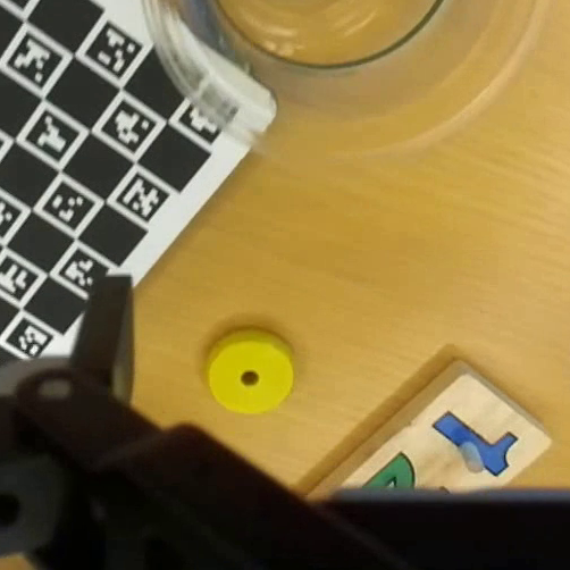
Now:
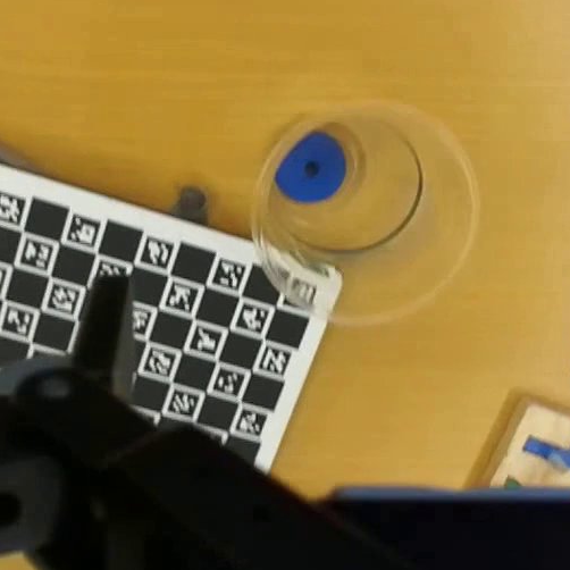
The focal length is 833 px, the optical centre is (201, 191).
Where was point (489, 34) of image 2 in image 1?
out of view
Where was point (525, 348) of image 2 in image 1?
[487, 295]
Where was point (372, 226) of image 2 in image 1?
[344, 54]
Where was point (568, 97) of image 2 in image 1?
out of view
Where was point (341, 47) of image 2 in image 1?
out of view
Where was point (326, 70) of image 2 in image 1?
out of view
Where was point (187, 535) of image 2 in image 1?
on the gripper
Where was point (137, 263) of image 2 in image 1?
out of view
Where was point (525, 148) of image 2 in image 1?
out of view
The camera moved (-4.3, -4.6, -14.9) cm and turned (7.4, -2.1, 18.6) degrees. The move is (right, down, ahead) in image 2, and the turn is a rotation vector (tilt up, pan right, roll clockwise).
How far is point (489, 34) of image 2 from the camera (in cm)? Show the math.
Same point in image 1: out of view, so can't triangulate
Depth by eye ~ 43.0 cm
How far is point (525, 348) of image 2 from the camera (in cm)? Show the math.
Same point in image 1: (487, 295)
Lens distortion: small
Without the rotation = (487, 295) rotated by (-7.4, 2.1, -18.6) degrees = (563, 301)
Parallax in y = 301 - 348 = -47 px
Pixels from centre = 301 - 191 = 110 px
Depth = (focal length * move down - pixels from centre * move ahead) / parallax = (833 * (-4.6) - 110 * (-14.9)) / (-47) = (-3831.8 - (-1639)) / (-47) = -2192.8 / (-47) = 46.7 cm
